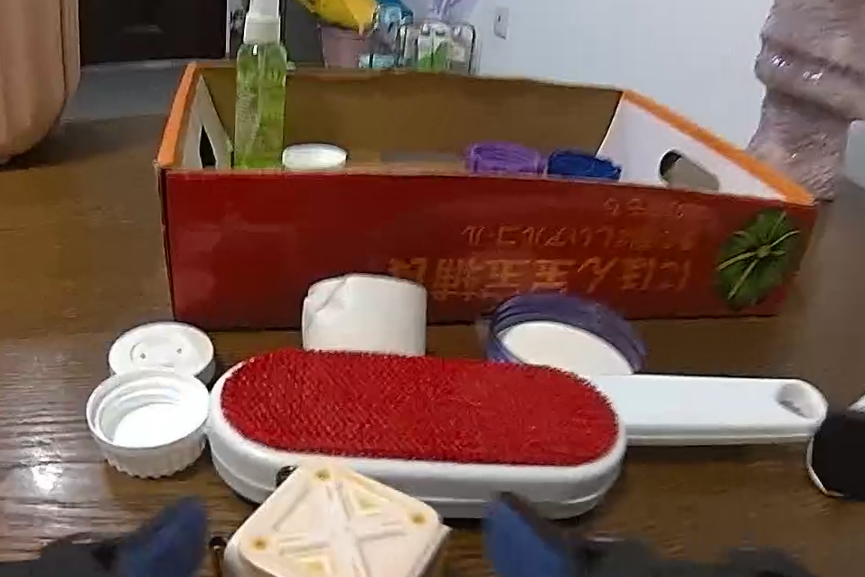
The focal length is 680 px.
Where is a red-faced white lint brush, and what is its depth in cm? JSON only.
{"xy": [415, 428], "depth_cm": 19.4}
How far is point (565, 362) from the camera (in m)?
0.273
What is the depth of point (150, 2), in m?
4.066
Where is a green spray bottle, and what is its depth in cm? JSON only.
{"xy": [260, 96], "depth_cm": 40.6}
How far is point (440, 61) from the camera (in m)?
1.890
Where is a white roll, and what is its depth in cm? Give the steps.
Pixel: (366, 313)
Endpoints: (302, 310), (426, 316)
Span in the image = sqrt((426 - 302)^2 + (316 - 310)^2) = 124 px
True span ≈ 4.3 cm
Depth = focal length * true span / span in the image = 680 * 4.3 / 124 = 23.6 cm
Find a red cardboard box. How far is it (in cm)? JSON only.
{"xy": [478, 259], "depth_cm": 27.6}
